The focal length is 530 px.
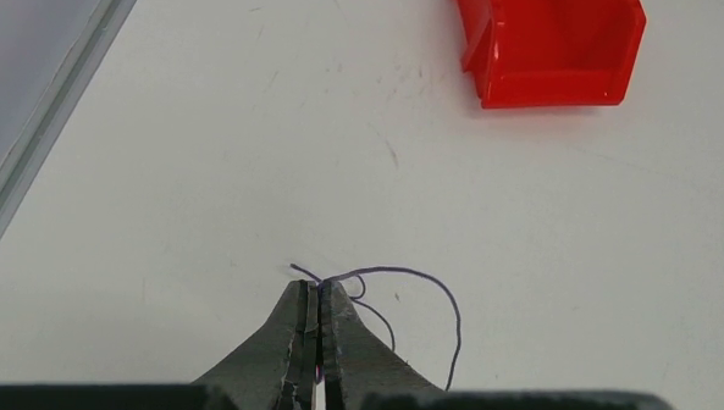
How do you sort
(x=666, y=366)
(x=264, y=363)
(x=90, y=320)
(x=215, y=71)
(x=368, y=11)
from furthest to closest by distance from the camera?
1. (x=368, y=11)
2. (x=215, y=71)
3. (x=666, y=366)
4. (x=90, y=320)
5. (x=264, y=363)

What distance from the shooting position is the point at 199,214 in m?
0.40

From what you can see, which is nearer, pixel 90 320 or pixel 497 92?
pixel 90 320

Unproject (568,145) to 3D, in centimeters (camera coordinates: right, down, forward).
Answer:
(17.3, -4.9, 46.0)

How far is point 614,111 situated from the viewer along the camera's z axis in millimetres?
481

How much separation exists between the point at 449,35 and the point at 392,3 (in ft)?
0.21

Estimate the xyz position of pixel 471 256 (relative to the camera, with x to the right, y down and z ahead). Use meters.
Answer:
(0.083, 0.040, 0.408)

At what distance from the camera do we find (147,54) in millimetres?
449

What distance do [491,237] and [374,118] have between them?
136mm

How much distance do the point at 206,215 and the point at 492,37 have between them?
0.831 feet

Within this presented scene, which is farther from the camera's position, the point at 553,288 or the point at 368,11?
the point at 368,11

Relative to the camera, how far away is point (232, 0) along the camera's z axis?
484 mm

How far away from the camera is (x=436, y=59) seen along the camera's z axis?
482mm

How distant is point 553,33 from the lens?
50.7cm

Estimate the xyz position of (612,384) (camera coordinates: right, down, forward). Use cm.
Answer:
(17.7, 12.8, 38.1)

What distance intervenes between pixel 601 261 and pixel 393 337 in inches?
6.90

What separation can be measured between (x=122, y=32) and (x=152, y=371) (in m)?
0.29

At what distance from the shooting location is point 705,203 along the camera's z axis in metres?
0.45

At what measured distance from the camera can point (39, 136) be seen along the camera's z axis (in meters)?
0.42

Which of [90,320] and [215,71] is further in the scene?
[215,71]

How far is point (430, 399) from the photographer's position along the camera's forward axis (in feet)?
0.11

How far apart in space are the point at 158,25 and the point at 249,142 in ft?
0.48

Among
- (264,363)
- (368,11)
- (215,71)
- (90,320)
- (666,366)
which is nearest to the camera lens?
(264,363)
